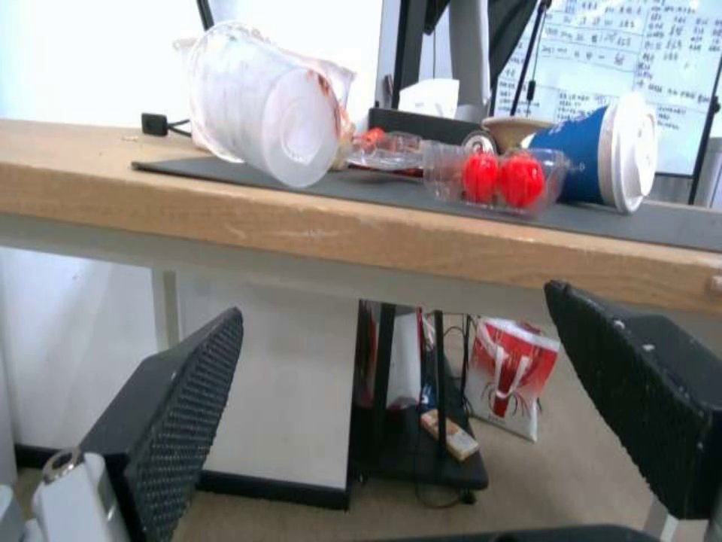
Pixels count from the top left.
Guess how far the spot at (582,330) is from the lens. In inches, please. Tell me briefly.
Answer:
Measured from the camera, the spot at (582,330) is 3.9 inches away.
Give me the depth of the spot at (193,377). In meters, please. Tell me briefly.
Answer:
The distance between the lens and the spot at (193,377) is 0.085 meters.
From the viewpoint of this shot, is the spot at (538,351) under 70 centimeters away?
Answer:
No
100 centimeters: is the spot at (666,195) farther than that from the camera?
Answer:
Yes
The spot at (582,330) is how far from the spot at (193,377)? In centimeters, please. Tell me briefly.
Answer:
The estimated distance from the spot at (582,330) to the spot at (193,377) is 10.0 centimeters.
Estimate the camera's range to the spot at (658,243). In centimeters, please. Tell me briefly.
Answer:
The spot at (658,243) lies at roughly 21.6 centimeters from the camera.
